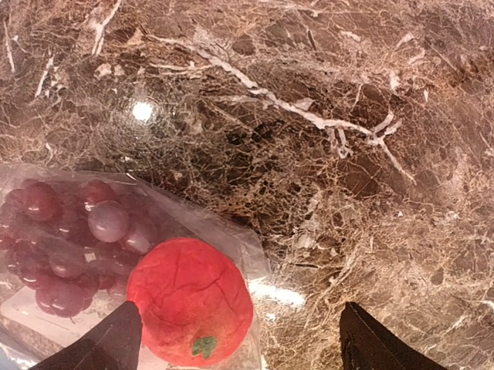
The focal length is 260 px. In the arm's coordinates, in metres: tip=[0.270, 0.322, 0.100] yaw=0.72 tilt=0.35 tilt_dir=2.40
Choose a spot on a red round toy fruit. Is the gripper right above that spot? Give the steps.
Red round toy fruit: pixel (189, 301)
Spot straight below the gripper: (243, 279)
Gap right in the image ≈ -0.026 m
Gap up in the image ≈ -0.007 m
Image right, in the arm's axes = (cos(yaw), sin(yaw)) = (cos(0.72), sin(0.72)) = (0.752, 0.659)
Image up, in the arm's axes = (-sin(yaw), cos(yaw)) = (-0.659, 0.752)
Move = gap right * image right + gap up * image up = -0.026 * (0.752, 0.659) + (-0.007) * (-0.659, 0.752) = (-0.015, -0.022) m
New position = tip + move = (0.270, 0.322) + (-0.015, -0.022) = (0.255, 0.300) m
Distance to move = sqrt((-0.015)^2 + (-0.022)^2) = 0.027 m
Lined up (within 0.02 m)? 0.027 >= 0.02, so no
